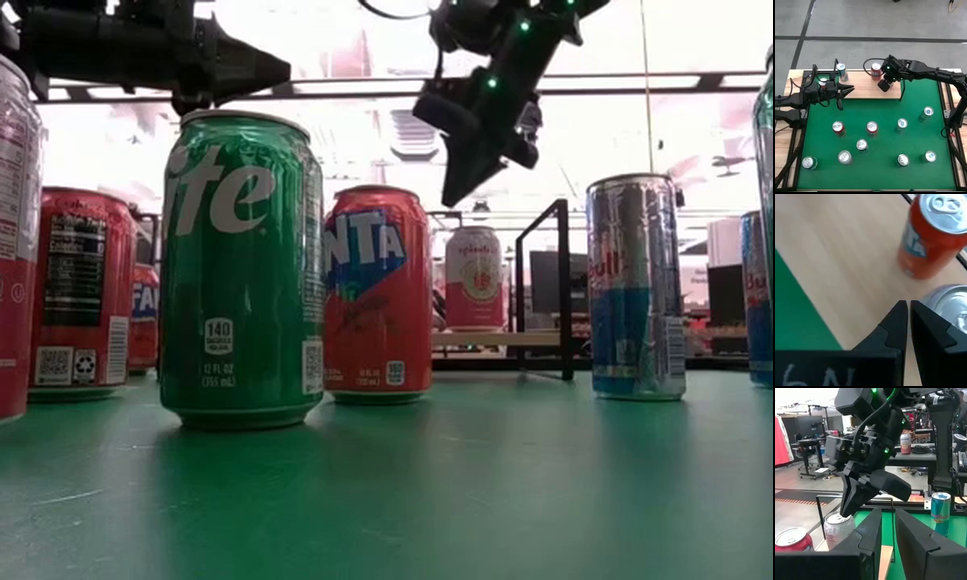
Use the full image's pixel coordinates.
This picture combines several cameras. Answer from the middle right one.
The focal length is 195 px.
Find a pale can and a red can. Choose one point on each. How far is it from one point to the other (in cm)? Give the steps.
Pale can: at (965, 314), depth ≈ 13.5 cm
Red can: at (939, 228), depth ≈ 15.2 cm
Gap in the image plane ≈ 6.6 cm
Depth gap = 15.2 − 13.5 = 1.7 cm
Total distance = √(gap in the image plane² + depth gap²) = √(6.6² + 1.7²) = 6.8 cm
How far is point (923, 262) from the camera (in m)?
0.20
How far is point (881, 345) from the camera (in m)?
0.06
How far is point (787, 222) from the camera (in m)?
0.27
